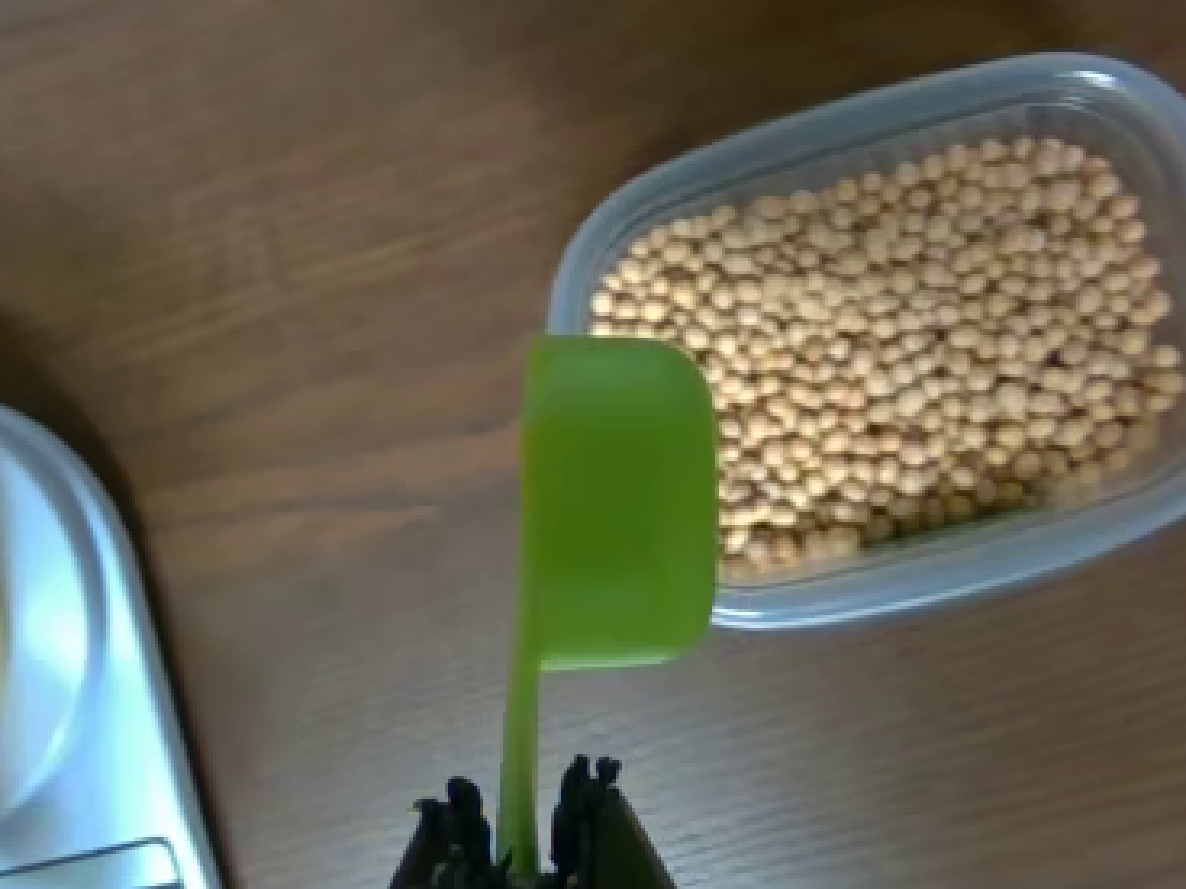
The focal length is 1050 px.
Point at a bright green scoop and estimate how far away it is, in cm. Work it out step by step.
Pixel: (617, 426)
Edge pixels: (524, 605), (708, 617)
Apparent size = √((708 - 524)² + (617 - 605)²) = 184 px
True size ≈ 2.0 cm
Depth = focal length · true size / apparent size = 1050 · 2.0 / 184 = 11.4 cm
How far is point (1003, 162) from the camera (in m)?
0.262
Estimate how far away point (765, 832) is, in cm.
32.1
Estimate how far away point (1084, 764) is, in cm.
30.7
